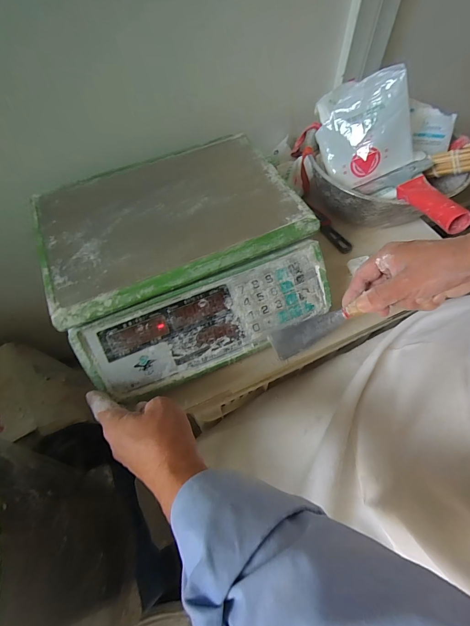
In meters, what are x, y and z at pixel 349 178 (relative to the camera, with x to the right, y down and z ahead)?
(0.172, -0.203, 0.452)

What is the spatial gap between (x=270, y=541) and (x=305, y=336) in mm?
230

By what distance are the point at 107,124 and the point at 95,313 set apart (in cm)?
34.1

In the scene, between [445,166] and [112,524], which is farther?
[112,524]

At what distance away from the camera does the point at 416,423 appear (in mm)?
289

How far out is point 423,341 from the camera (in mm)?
353

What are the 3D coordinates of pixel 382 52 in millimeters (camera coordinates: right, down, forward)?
(259, -457, 526)

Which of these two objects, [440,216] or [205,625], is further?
[440,216]

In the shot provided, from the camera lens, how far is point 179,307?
14.04 inches

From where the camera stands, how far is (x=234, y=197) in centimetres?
39.9

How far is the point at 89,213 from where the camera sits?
38.8 centimetres

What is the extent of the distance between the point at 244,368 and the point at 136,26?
0.410 metres

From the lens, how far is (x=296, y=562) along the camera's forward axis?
150 millimetres

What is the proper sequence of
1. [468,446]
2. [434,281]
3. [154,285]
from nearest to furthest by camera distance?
[468,446] < [434,281] < [154,285]

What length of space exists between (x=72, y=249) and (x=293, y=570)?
1.212ft

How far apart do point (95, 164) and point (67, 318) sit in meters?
0.368

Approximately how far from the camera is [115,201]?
0.398 metres

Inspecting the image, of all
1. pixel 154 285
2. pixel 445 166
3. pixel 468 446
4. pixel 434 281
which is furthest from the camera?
pixel 445 166

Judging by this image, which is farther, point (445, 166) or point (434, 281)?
point (445, 166)

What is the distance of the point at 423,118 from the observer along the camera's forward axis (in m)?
0.446

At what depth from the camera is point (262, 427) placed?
1.346 ft

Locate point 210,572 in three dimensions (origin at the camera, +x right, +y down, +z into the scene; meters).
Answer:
(-0.013, 0.138, 0.160)

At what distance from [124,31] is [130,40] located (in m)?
0.016
